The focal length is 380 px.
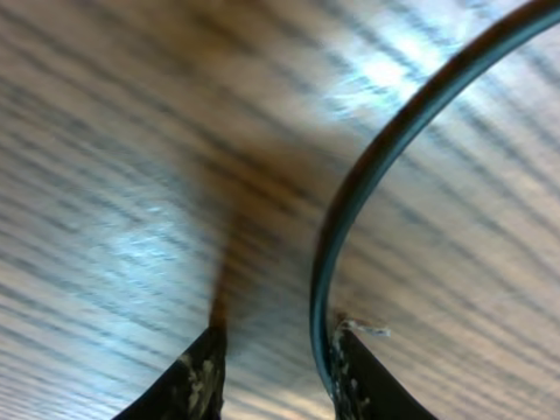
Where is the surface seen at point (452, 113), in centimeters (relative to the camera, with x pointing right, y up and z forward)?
(3.2, 1.8, 6.9)

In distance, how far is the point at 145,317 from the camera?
9.1 centimetres

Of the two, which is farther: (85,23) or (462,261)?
(462,261)

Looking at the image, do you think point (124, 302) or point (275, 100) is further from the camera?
point (124, 302)

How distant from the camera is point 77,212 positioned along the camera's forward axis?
0.255ft

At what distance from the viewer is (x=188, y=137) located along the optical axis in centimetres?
7.1

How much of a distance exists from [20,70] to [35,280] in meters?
0.05

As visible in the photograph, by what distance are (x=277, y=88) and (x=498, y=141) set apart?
0.143ft

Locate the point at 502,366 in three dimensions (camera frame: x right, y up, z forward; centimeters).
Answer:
(6.1, -4.3, 10.2)

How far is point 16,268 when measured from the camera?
0.275 ft

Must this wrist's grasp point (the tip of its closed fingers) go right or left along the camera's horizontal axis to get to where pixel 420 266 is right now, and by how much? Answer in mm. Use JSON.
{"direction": "right", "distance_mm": 33}

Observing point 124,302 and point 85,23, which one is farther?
point 124,302

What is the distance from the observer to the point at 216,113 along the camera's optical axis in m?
0.07

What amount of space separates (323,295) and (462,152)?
4.3 cm

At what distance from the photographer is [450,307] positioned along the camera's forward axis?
9.2 cm

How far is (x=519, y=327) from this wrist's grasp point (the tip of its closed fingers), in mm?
62

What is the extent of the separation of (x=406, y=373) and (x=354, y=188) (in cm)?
5.9

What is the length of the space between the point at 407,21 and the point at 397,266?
0.05 metres

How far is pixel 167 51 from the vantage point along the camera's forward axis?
0.208 ft

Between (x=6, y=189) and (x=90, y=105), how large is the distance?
1.03 inches

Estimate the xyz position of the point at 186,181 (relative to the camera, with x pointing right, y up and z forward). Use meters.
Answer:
(-0.018, 0.006, 0.075)

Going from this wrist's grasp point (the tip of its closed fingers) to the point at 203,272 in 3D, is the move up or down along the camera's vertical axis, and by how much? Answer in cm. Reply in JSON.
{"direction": "up", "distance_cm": 2.0}

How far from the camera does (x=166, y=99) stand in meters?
0.07

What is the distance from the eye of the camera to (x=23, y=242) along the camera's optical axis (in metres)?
0.08

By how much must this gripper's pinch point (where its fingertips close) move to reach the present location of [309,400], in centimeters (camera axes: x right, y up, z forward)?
(0.9, -2.0, 1.2)
